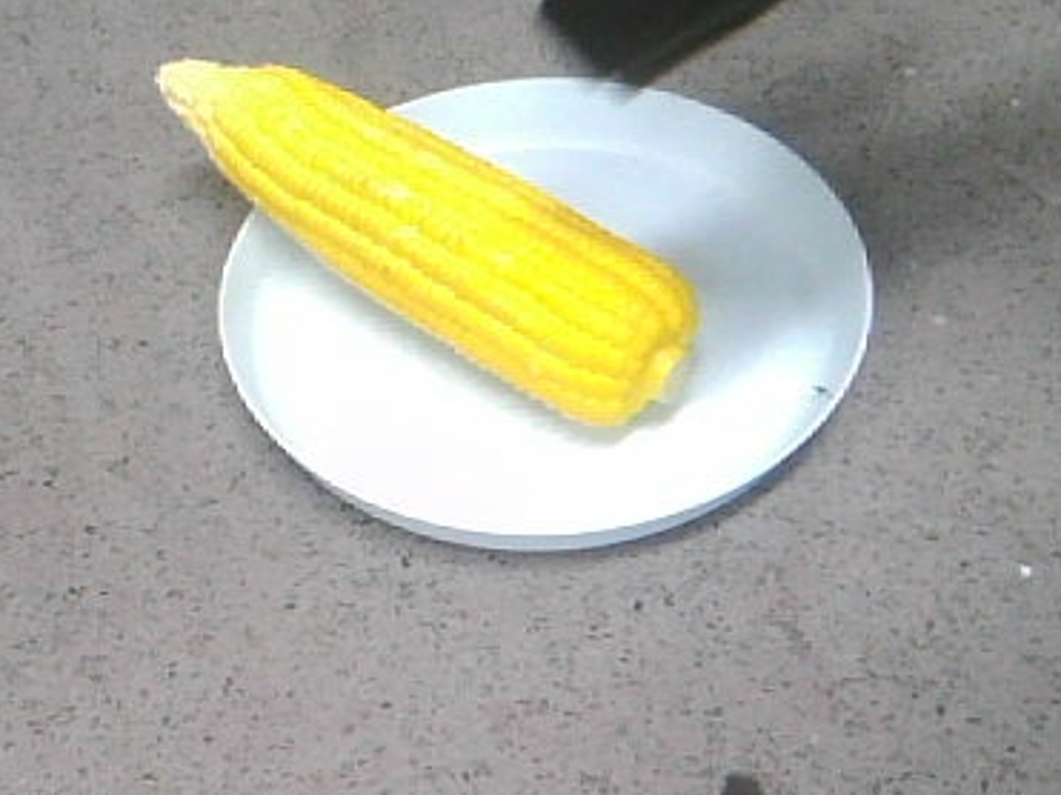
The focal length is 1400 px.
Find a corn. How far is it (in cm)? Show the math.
Location: (464, 247)
Edges: (374, 297), (460, 148)
Size in pixels = √((460 − 374)² + (297 − 148)²) = 172 px
Real size ≈ 4.6 cm
Depth = focal length × real size ÷ size in pixels = 1400 × 4.6 ÷ 172 = 37.4 cm
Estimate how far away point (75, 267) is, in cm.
45.4
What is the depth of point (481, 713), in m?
0.345
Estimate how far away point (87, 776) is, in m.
0.346
